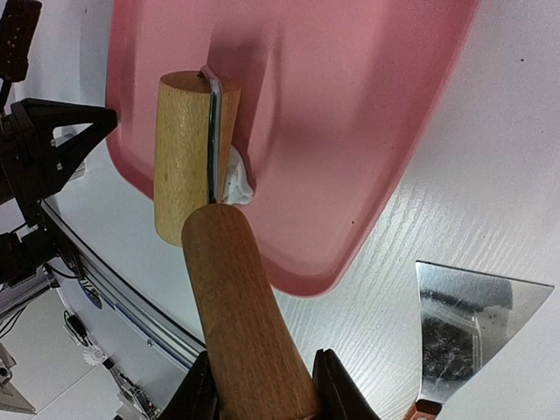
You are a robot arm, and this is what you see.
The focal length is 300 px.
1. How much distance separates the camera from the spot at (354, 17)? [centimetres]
Somewhere near 11.1 centimetres.
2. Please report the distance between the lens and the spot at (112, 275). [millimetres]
About 378 millimetres.
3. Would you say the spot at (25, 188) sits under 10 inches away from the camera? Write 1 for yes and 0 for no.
1
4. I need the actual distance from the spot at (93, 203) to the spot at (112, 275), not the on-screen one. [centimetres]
That's roughly 11.4 centimetres.
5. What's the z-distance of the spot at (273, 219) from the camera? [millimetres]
About 185 millimetres from the camera.
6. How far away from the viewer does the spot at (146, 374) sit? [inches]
Maybe 21.2 inches.
